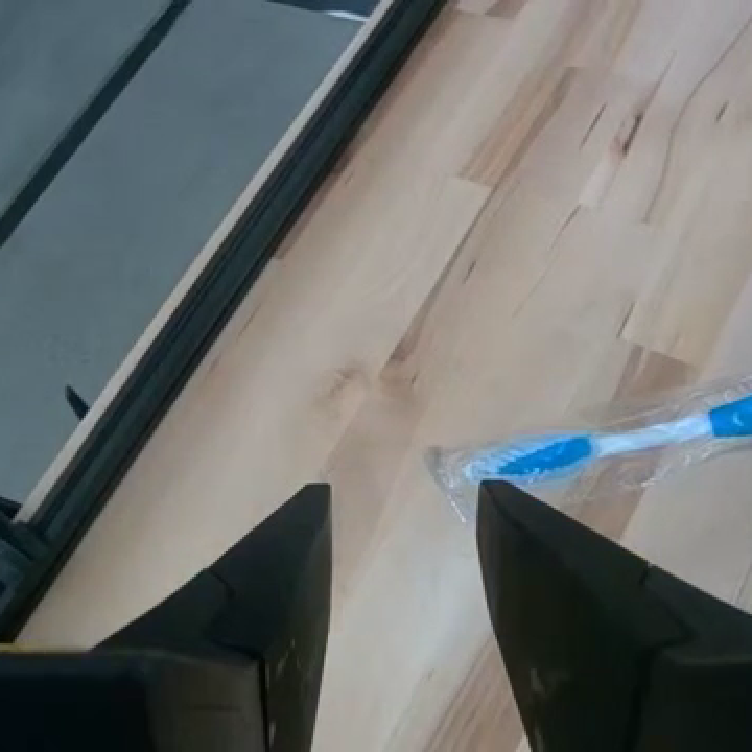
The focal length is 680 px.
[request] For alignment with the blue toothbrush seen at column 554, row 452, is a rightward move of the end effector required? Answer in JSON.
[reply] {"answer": true}
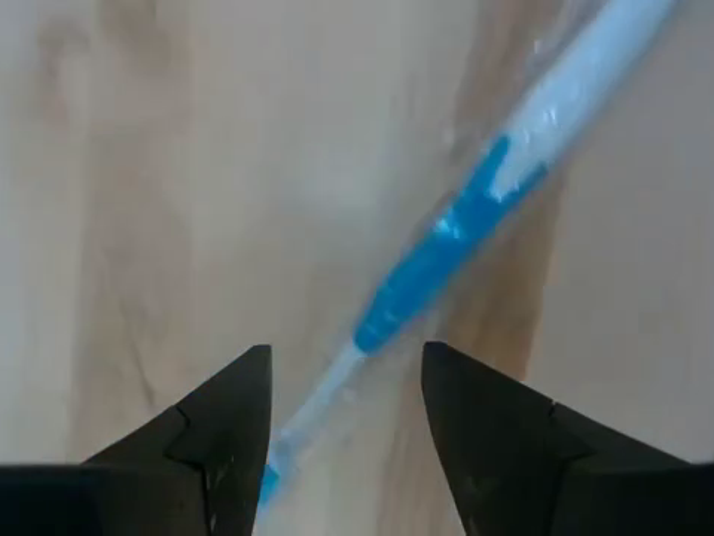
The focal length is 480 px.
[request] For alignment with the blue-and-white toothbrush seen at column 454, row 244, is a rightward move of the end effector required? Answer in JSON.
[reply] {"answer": true}
